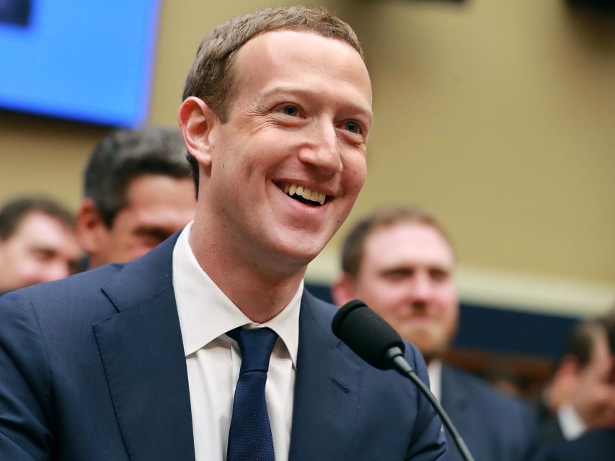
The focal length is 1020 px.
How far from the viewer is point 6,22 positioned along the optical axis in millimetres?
6138

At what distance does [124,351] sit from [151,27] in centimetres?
479

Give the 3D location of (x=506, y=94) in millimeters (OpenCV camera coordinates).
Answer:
(1393, -951, 7176)

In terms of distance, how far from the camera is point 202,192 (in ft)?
6.97

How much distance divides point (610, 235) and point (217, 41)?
5775mm

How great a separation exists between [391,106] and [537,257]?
1496 mm

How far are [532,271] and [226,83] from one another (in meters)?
5.47

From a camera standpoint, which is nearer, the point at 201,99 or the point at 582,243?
the point at 201,99

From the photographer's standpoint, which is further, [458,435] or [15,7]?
[15,7]

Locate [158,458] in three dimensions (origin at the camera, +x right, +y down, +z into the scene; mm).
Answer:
(-267, 408, 1828)

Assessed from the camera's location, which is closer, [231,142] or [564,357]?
[231,142]

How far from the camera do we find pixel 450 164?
279 inches

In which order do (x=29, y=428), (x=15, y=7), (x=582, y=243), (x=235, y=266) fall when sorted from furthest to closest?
(x=582, y=243) > (x=15, y=7) > (x=235, y=266) > (x=29, y=428)

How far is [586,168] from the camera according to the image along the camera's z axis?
735 centimetres

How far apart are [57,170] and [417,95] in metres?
2.47

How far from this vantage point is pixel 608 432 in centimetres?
412

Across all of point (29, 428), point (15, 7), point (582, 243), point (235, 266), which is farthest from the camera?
point (582, 243)

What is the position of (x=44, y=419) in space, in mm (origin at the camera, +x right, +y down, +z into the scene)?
(-463, 333, 1796)

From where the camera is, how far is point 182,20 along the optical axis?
658 centimetres

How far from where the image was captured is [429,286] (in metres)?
3.91

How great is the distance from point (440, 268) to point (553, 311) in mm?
3415

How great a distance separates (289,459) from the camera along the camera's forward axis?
195 cm

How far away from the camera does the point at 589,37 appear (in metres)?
7.26
